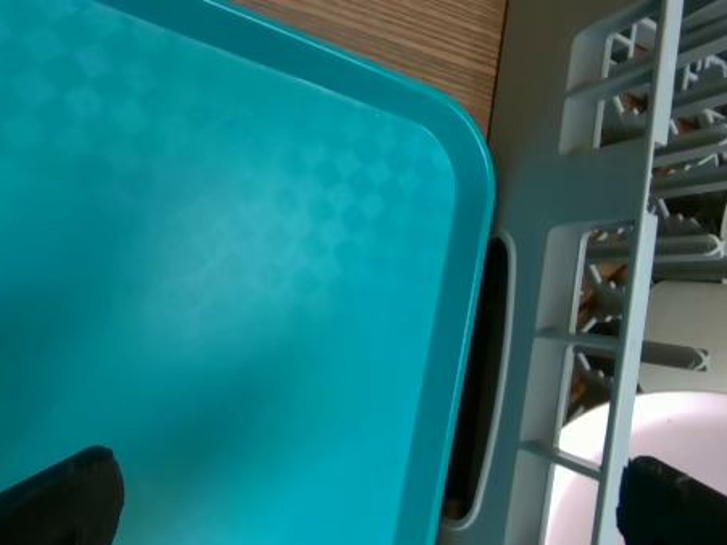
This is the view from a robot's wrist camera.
So how far away from us is the teal tray at (174, 202) in this picture? [centimetres]
Answer:
22.8 cm
If I want the fingers aimed exactly at the teal tray at (174, 202), how do I shift them without going forward? [centimetres]
Answer:
8.6 cm left and 0.7 cm up
